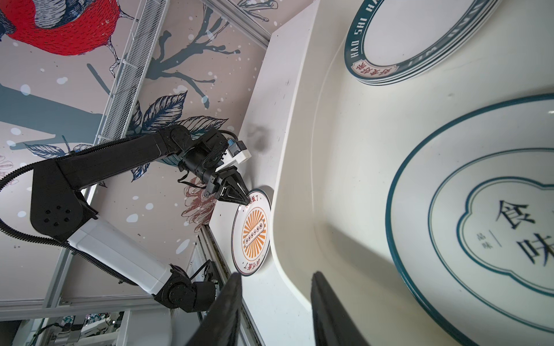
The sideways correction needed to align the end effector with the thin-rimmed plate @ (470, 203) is 17.3 cm right.
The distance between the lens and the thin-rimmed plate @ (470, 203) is 17.1 cm.
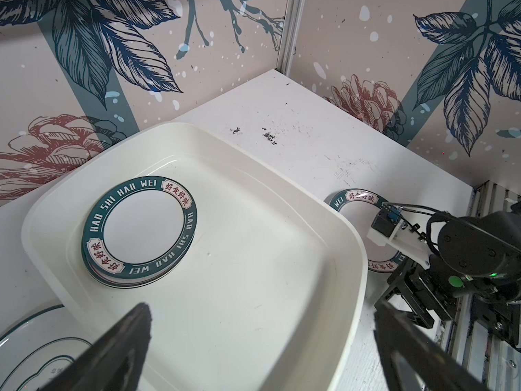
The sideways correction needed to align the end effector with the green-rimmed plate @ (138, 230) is 21.5 cm left.
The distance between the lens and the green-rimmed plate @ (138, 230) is 41.3 cm.
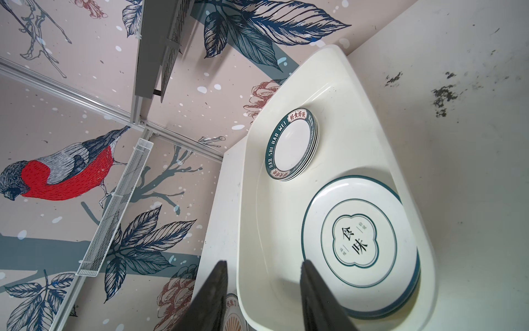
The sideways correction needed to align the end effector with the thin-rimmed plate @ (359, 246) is 14.5 cm right.
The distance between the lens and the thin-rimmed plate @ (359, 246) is 27.8 cm.
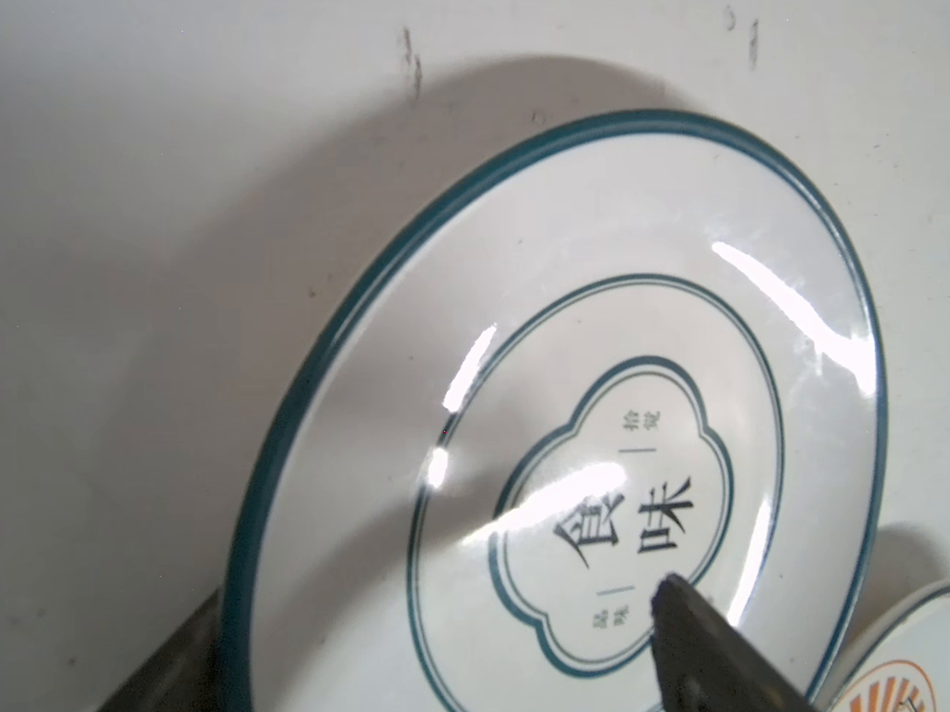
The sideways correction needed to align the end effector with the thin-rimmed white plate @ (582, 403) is 3.2 cm right.
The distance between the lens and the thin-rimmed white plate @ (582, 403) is 11.3 cm.
